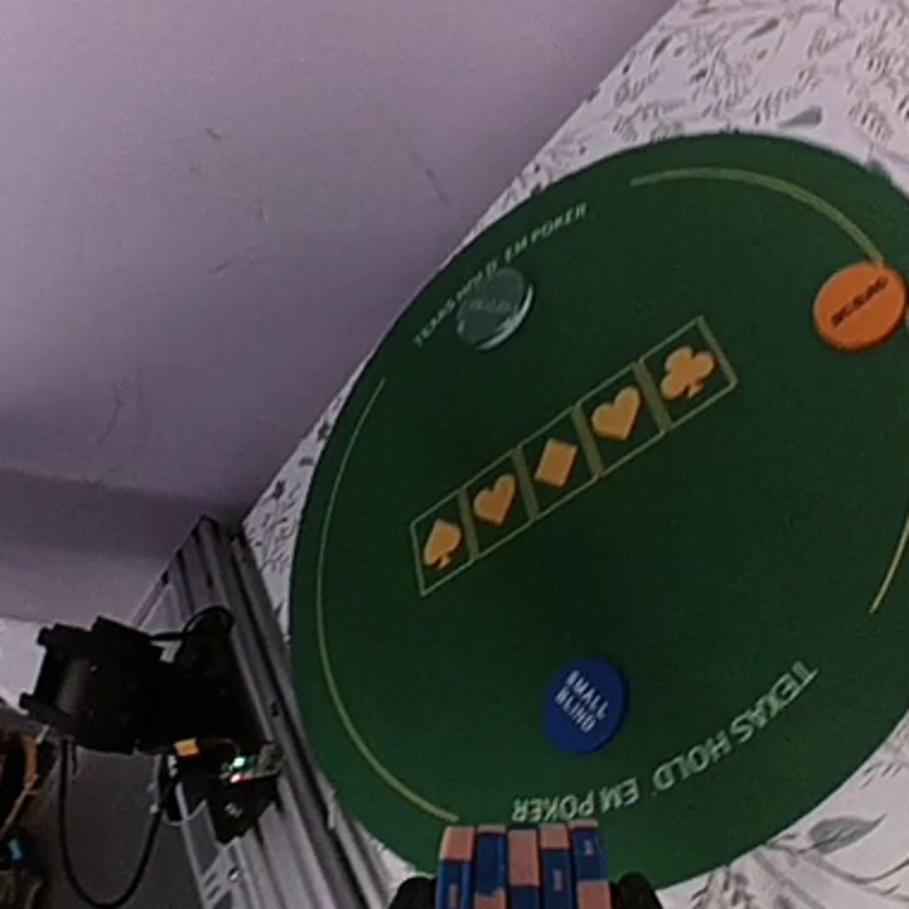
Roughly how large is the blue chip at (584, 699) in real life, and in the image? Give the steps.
True size ≈ 4.6 cm
Endpoints: (584, 659), (584, 752)
Size in the image = 752 − 659 = 93 px
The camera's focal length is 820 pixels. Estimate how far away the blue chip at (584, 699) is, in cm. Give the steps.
Distance = focal length × true size ÷ size in the image = 820 × 4.6 ÷ 93 = 40.6 cm
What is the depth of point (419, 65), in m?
0.60
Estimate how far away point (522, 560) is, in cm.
45.0
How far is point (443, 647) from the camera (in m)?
0.46
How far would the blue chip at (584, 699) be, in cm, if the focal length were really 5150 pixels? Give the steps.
Distance = focal length × true size ÷ size in the image = 5150 × 4.6 ÷ 93 = 254.7 cm
